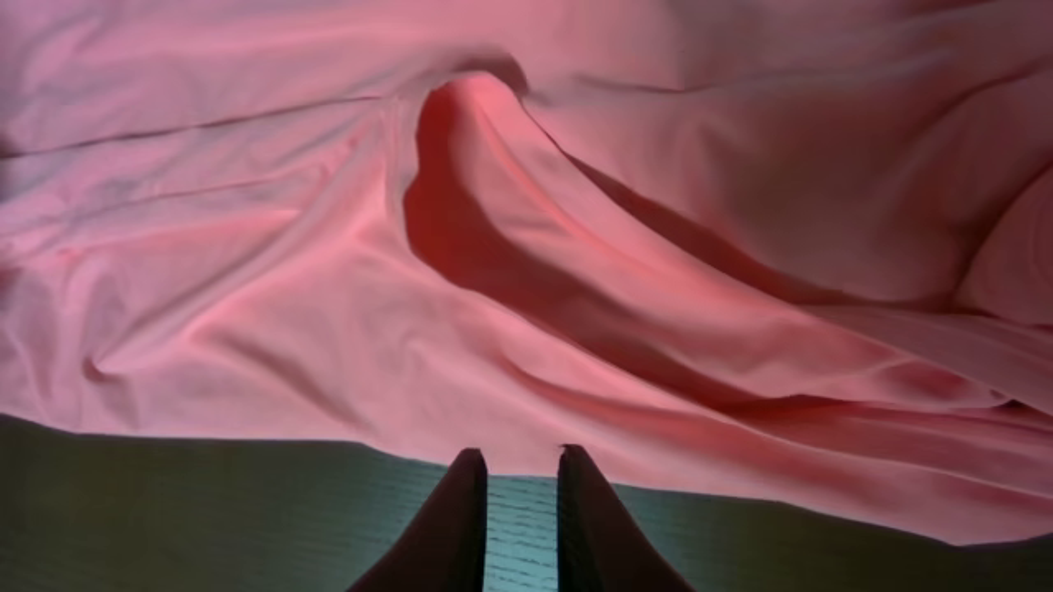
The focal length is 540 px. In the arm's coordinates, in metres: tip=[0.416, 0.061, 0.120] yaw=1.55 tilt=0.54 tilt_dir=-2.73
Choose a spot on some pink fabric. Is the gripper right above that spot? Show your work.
Pink fabric: at (637, 229)
Where the gripper would land: (597, 399)
Offset right in the image ≈ 0.017 m
Offset up in the image ≈ 0.067 m
Image right, in the arm's axes = (cos(yaw), sin(yaw)) = (cos(1.55), sin(1.55)) = (0.021, 1.000)
Image up, in the arm's axes = (-sin(yaw), cos(yaw)) = (-1.000, 0.021)
Move = offset right × image right + offset up × image up = 0.017 × (0.021, 1.000) + 0.067 × (-1.000, 0.021) = (-0.067, 0.018) m
Goal = tip + move = (0.416, 0.061) + (-0.067, 0.018) = (0.349, 0.079) m
Length of the move = √((-0.067)² + 0.018²) = 0.069 m
Lined up (within 0.02 m)? 0.069 ≥ 0.02, so no
